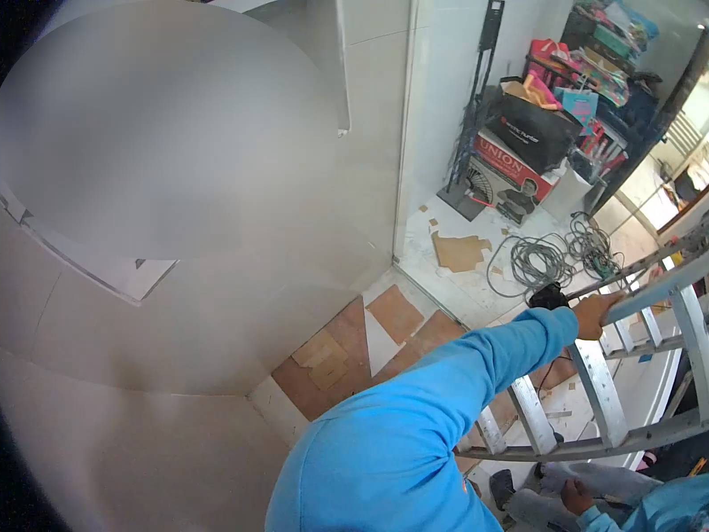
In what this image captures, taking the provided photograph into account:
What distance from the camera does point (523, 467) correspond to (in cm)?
94.9

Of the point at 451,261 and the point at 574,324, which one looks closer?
the point at 574,324

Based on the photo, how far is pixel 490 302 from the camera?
1350 millimetres

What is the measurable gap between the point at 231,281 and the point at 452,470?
1.040m

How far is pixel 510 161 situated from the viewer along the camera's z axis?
1.194 metres

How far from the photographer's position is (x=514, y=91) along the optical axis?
0.924 m

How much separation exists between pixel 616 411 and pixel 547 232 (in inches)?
59.62

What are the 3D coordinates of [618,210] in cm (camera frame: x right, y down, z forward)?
(212.5, -46.1, 141.1)

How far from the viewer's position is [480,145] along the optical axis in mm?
1272

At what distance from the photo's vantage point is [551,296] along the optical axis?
4.116 feet

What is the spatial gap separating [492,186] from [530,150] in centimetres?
39.3

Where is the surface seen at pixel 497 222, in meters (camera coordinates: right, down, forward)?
(0.889, -0.275, 1.536)

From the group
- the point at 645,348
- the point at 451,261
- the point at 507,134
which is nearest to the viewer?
the point at 645,348

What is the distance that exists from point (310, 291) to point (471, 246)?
3.119ft

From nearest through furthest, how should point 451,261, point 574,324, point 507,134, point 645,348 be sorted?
1. point 574,324
2. point 645,348
3. point 507,134
4. point 451,261

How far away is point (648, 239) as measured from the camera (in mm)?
1474

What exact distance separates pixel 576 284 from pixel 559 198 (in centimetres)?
64.9

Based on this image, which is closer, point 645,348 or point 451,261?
point 645,348

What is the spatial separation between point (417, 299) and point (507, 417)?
838mm

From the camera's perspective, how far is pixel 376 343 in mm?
1339

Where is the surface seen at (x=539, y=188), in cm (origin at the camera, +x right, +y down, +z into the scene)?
(97.7, -41.8, 117.4)

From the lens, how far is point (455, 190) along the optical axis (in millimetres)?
1639
